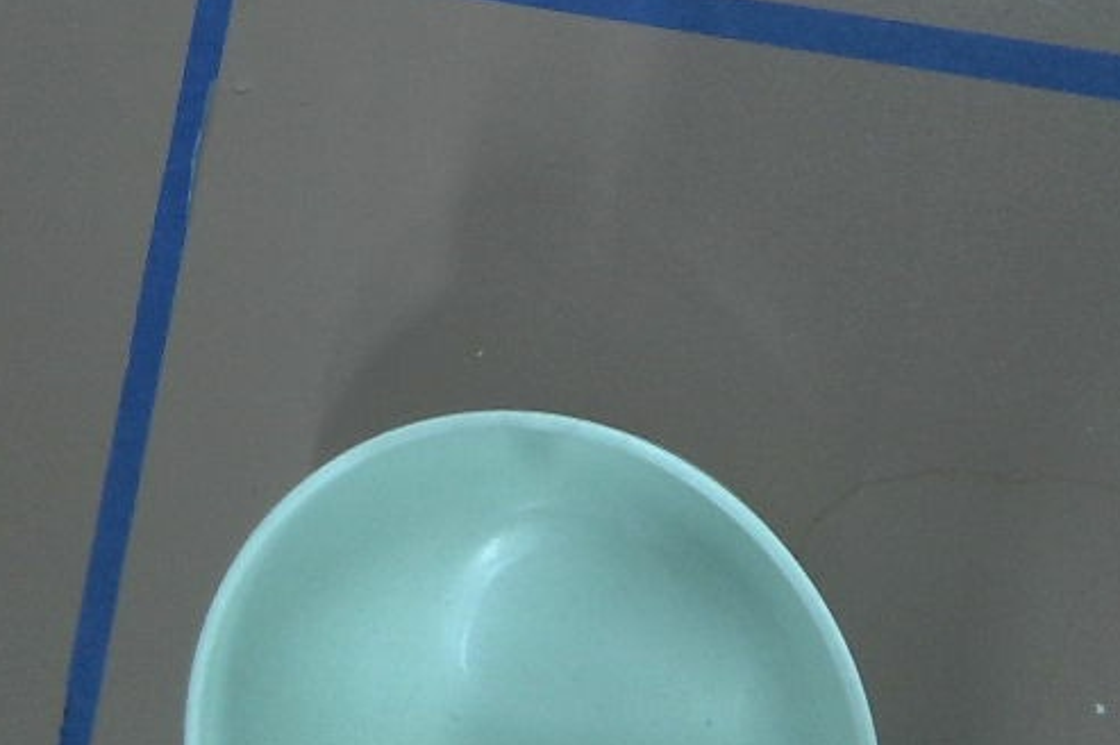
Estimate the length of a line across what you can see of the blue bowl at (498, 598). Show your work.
Real size: about 12.0 cm
Edges: (214, 600), (821, 600)
Size in pixels = 821 - 214 = 607 px
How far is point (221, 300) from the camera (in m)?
0.27
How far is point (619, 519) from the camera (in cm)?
24.2
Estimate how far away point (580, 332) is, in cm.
25.4
